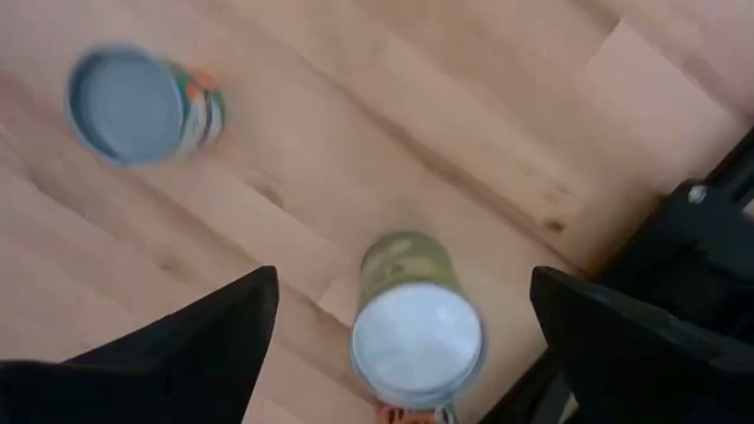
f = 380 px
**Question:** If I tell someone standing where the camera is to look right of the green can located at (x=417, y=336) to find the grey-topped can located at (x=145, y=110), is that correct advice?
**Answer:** no

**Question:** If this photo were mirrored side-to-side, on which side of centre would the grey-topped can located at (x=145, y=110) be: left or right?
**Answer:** right

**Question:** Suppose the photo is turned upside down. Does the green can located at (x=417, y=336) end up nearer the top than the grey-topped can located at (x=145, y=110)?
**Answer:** yes

